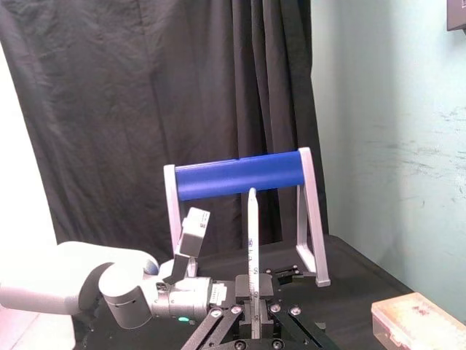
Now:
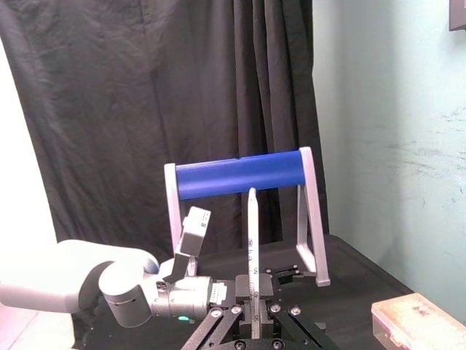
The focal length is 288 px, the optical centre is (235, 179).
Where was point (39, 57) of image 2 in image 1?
[38, 60]
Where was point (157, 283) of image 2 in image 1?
[157, 284]
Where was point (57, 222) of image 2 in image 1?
[57, 223]
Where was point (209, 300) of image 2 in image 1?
[209, 301]
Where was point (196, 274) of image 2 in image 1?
[196, 275]
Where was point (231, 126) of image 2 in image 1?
[231, 127]
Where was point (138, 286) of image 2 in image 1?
[138, 287]
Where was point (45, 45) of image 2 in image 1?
[44, 47]
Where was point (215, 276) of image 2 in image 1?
[215, 277]
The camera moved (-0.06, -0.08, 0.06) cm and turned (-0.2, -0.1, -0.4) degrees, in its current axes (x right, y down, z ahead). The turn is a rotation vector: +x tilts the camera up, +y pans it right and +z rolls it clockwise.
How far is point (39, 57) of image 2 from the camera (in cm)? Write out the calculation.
In image 1: (38, 60)
Lens distortion: small
Without the rotation = (38, 60) rotated by (0.2, 0.1, 0.4) degrees = (39, 58)
Disparity in y = 58 − 57 = 1 px, too small to triangulate
Depth by eye ≈ 129.6 cm
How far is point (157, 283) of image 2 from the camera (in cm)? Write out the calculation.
In image 1: (157, 284)
Lens distortion: small
Without the rotation = (157, 284) rotated by (0.2, 0.1, 0.4) degrees = (157, 282)
Disparity in y = 282 − 283 = -1 px, too small to triangulate
Depth by eye ≈ 37.6 cm
